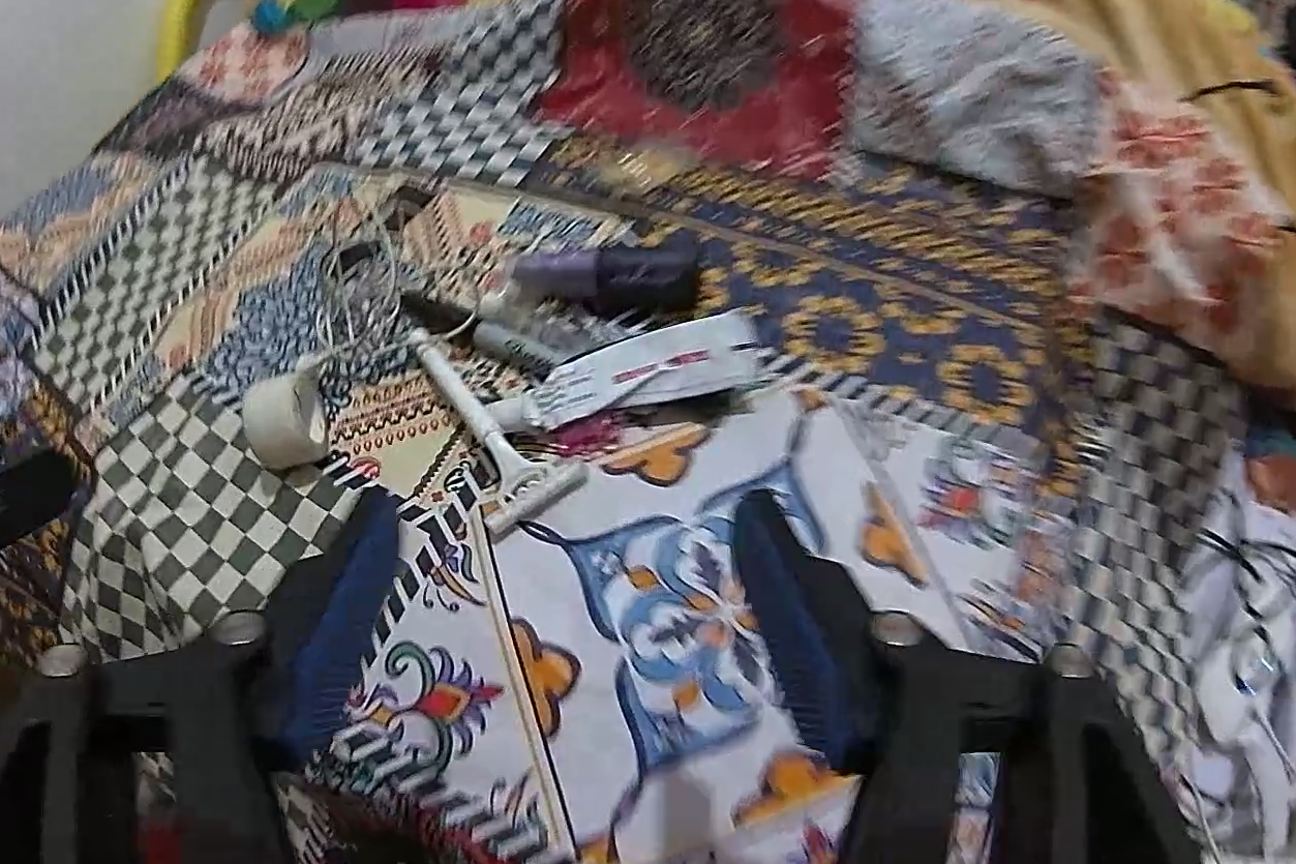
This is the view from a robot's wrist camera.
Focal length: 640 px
If you packed items into a bag while scanning the picture left to right, would the white wrapper go in after the white tape roll? Answer: yes
Approaching the white tape roll to sweep it apart from the white wrapper: come at it from the right or left, in camera terms? Answer: right
